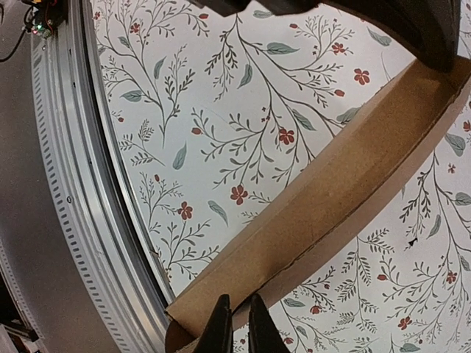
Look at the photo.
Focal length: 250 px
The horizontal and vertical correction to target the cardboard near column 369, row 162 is 5.3 cm right and 5.2 cm up.
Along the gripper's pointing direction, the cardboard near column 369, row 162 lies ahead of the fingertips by 2.4 cm.
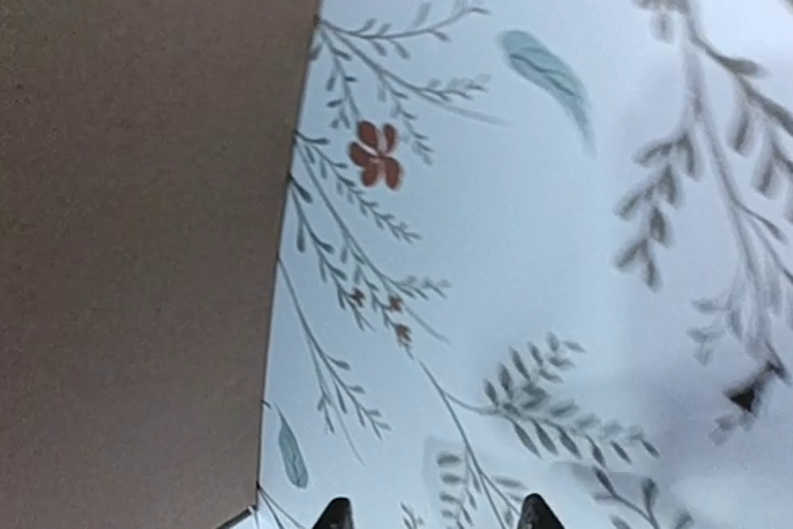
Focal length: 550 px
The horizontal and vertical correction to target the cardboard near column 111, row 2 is 5.0 cm left and 9.0 cm up.
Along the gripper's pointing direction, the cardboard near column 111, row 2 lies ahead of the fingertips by 1.6 cm.
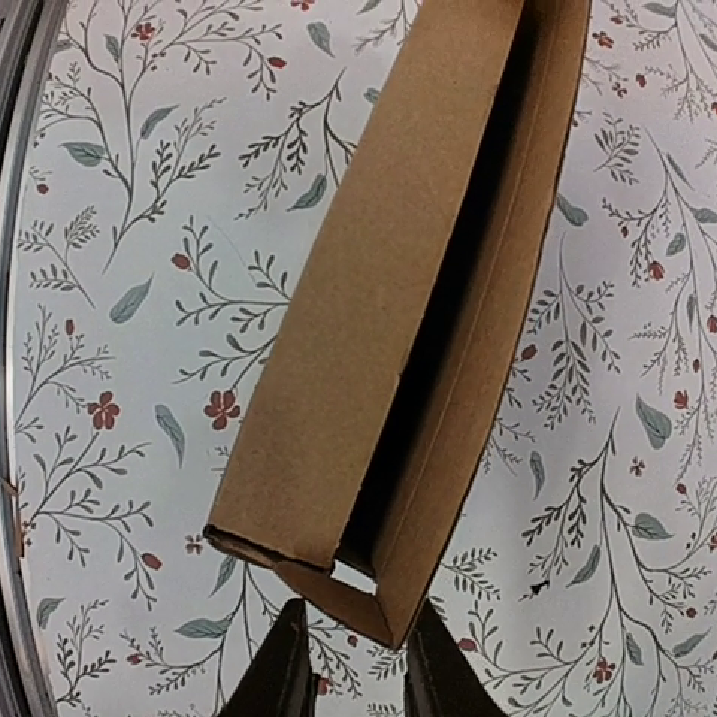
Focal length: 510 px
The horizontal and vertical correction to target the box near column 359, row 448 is 0.1 cm right and 2.2 cm up.
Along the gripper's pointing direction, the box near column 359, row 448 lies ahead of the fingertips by 2.9 cm.
